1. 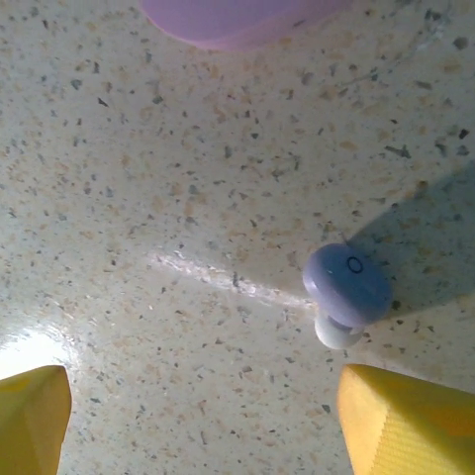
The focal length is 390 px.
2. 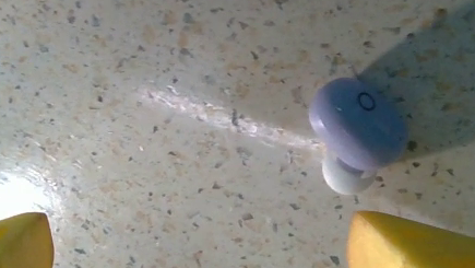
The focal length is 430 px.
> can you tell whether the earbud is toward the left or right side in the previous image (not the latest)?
right
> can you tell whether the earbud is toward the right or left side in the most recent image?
right
